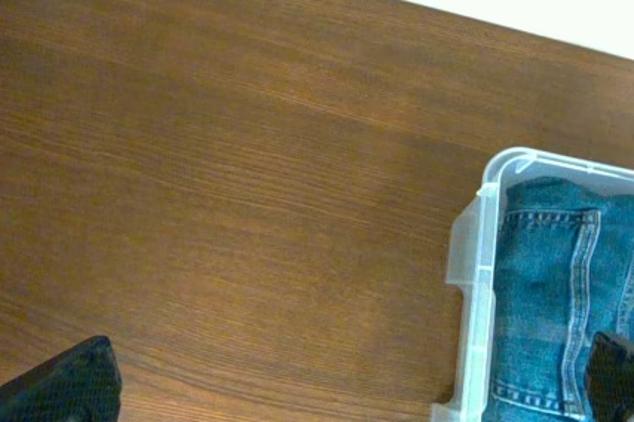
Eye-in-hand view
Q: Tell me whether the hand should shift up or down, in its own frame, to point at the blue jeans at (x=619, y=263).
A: down
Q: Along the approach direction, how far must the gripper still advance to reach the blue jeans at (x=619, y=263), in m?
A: 0.213 m
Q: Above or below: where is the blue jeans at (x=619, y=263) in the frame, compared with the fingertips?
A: above
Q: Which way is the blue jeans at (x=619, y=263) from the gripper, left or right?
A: right
